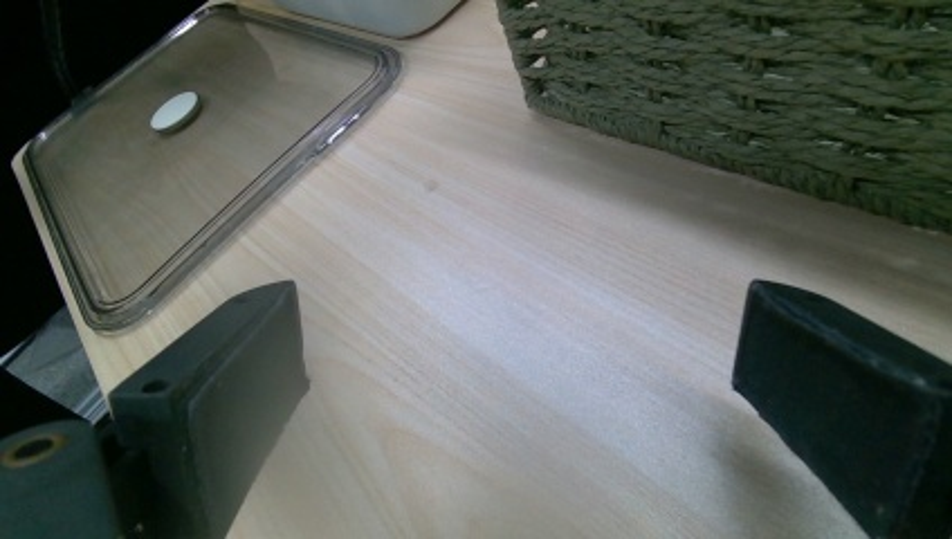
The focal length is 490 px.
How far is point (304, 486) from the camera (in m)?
0.15
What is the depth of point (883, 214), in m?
0.13
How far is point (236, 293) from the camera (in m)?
0.21
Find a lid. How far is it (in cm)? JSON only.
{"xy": [160, 162], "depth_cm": 29.8}
